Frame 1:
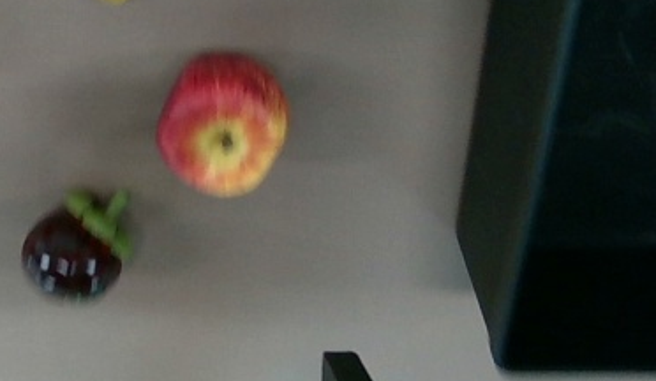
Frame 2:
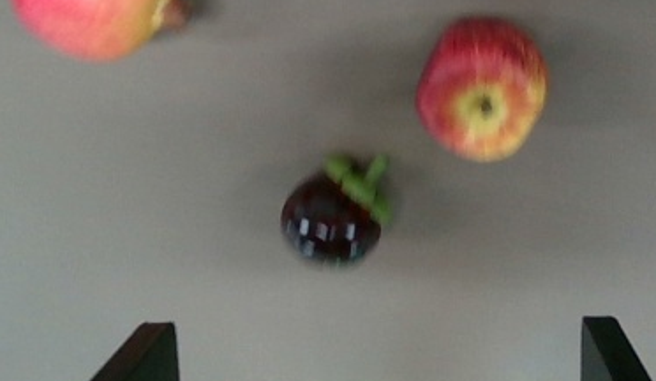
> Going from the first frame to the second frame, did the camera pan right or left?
left
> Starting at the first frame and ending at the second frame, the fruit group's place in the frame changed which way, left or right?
right
